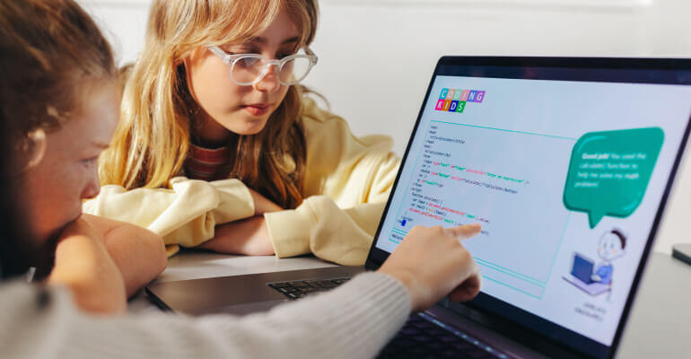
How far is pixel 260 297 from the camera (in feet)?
1.98

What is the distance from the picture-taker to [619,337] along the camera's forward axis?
43 centimetres

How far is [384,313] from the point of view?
16.8 inches

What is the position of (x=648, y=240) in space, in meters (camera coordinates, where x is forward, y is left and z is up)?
(0.44, -0.22, -0.05)

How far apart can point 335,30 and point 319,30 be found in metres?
0.04

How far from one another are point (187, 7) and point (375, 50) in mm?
598

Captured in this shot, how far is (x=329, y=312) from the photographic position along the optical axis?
40 cm

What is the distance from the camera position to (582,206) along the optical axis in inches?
19.4

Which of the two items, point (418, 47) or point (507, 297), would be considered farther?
point (418, 47)

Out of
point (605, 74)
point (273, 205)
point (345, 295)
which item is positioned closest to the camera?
point (345, 295)

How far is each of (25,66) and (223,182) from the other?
484 millimetres

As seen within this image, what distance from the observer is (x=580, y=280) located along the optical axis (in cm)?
48

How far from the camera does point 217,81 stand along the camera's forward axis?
36.4 inches

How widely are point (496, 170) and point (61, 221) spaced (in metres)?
0.41

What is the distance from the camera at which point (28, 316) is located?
294mm

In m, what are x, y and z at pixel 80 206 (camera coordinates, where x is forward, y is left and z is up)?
(0.55, 0.25, -0.03)

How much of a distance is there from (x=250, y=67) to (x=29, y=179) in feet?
1.61

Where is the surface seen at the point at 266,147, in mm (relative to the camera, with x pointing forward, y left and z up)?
(1070, 142, 58)

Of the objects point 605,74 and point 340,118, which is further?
point 340,118

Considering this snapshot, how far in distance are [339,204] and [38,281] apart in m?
0.56

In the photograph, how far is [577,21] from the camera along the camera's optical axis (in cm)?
142

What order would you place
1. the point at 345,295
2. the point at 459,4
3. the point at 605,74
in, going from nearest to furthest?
the point at 345,295 → the point at 605,74 → the point at 459,4
